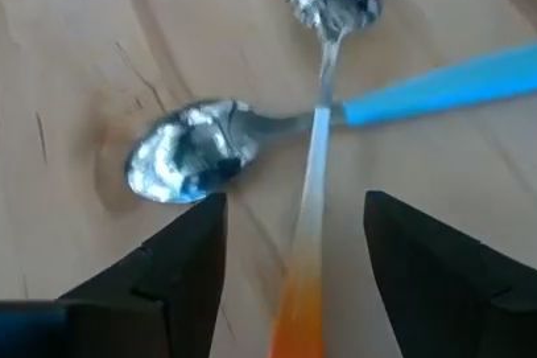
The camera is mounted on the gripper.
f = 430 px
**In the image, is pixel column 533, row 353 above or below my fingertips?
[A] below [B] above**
A

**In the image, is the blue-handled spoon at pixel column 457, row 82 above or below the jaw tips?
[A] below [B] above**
B

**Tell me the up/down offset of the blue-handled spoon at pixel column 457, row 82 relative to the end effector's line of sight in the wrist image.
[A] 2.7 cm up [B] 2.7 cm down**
A

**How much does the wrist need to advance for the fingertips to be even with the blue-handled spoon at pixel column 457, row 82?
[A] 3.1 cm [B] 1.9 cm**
A

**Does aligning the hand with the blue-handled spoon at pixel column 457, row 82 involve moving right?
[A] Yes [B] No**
A

